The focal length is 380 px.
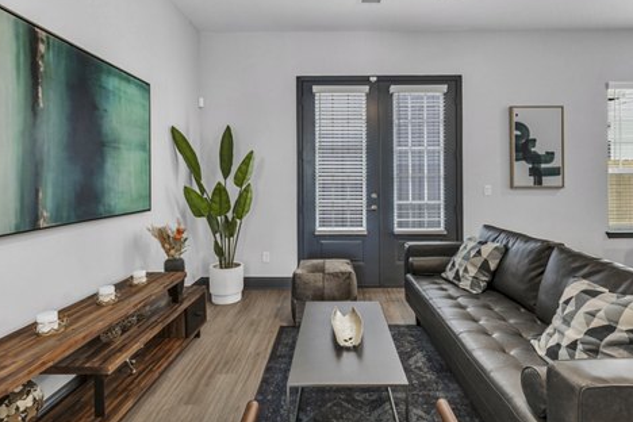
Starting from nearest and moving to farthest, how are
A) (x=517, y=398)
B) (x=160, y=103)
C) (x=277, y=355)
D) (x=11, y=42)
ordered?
(x=517, y=398) < (x=11, y=42) < (x=277, y=355) < (x=160, y=103)

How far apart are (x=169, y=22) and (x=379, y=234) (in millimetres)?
3085

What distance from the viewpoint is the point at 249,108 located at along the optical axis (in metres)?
4.40

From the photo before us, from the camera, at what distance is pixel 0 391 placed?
1.34 metres

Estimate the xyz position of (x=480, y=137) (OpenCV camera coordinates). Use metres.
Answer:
(1.91, -0.86, 4.35)

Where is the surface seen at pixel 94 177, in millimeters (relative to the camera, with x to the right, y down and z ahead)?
(-1380, -212, 2425)

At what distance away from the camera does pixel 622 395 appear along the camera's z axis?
1.14 meters

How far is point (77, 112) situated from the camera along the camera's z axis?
2.23 meters

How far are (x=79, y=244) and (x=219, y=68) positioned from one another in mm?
2770

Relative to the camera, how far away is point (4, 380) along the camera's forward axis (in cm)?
139

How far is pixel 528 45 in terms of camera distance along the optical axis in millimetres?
4265

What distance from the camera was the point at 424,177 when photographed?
4.41m

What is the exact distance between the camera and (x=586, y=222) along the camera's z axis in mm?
4381

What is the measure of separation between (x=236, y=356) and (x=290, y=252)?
1.78 metres

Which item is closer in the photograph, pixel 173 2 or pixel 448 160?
pixel 173 2

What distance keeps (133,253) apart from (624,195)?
205 inches

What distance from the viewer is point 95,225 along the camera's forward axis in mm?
2502

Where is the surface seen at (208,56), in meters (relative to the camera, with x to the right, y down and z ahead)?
(-1.24, -1.80, 4.37)

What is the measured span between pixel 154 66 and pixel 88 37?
92 centimetres

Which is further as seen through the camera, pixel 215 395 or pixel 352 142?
pixel 352 142

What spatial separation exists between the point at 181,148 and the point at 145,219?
2.69ft

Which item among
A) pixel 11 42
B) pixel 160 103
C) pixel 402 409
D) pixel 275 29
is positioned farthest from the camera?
pixel 275 29

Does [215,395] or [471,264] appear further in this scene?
[471,264]
